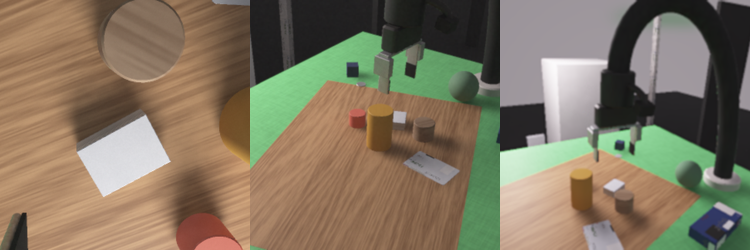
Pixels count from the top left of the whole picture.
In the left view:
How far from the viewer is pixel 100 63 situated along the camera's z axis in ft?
0.661

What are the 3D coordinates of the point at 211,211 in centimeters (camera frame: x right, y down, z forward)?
(5.5, 5.5, 23.3)

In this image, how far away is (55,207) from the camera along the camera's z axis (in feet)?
0.716

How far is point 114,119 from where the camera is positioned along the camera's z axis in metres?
0.210

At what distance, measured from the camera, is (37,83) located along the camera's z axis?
0.199m

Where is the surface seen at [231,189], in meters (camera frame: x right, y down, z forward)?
(0.067, 0.041, 0.232)

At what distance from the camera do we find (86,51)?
199 millimetres

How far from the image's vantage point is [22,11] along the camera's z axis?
18.9cm

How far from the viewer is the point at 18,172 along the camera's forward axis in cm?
21.0

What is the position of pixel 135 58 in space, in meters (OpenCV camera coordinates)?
(0.005, -0.032, 0.170)

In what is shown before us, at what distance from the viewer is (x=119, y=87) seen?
0.677 feet

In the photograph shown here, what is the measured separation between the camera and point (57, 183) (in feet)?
0.705
